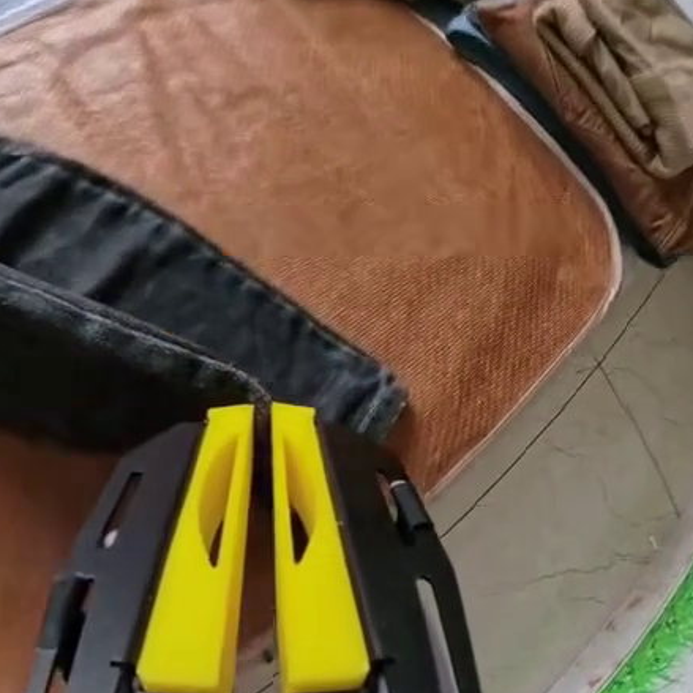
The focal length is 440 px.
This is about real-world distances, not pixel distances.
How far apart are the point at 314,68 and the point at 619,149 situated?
0.359 meters

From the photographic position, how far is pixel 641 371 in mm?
1223

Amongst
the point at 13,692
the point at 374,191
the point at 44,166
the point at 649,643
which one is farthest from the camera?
the point at 649,643

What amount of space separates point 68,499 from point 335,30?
586 millimetres

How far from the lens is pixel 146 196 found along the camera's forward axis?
37.2 centimetres

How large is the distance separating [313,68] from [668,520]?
4.947ft

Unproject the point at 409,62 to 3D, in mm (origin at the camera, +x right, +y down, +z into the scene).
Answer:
(88, -356, 506)

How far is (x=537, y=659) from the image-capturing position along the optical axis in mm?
934

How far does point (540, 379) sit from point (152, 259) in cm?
38.9

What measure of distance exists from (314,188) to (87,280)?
22.5cm

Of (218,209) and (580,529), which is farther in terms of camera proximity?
(580,529)

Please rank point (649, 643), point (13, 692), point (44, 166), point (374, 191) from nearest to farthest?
1. point (13, 692)
2. point (44, 166)
3. point (374, 191)
4. point (649, 643)

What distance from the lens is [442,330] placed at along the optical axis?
0.419 metres

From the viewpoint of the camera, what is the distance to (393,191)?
0.445m

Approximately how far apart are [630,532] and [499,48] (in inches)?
49.14

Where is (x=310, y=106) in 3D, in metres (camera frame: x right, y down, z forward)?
(-0.031, -0.259, 0.448)

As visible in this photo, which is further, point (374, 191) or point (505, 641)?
point (505, 641)

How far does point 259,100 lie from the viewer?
0.434 meters

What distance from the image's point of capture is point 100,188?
0.344 meters

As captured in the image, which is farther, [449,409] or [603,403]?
[603,403]

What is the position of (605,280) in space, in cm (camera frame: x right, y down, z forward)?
(31.5, -8.8, 50.0)

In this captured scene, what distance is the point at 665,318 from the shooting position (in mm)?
1309

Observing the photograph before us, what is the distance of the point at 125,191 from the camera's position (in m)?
0.352
